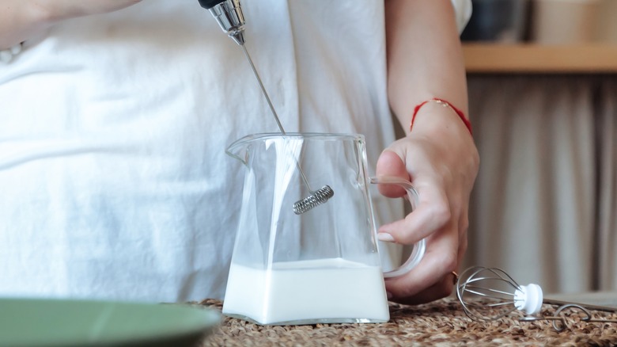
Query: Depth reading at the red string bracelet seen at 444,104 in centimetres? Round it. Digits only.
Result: 91
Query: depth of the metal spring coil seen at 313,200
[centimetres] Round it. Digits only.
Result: 70
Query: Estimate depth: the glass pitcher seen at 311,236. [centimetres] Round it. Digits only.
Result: 70
